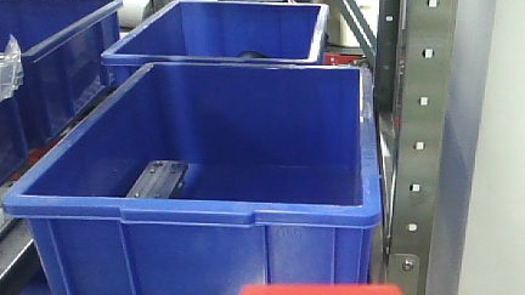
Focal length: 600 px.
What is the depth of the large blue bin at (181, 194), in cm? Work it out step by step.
Actual size ~ 34.4 cm
Opposite edges: (9, 192), (379, 197)
Apparent size = sqrt((379 - 9)**2 + (197 - 192)**2) = 370 px
Depth = focal length * actual size / apparent size = 600 * 34.4 / 370 = 55.8 cm
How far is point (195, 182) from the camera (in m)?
0.92
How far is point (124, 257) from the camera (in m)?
0.57
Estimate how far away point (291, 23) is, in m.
1.28
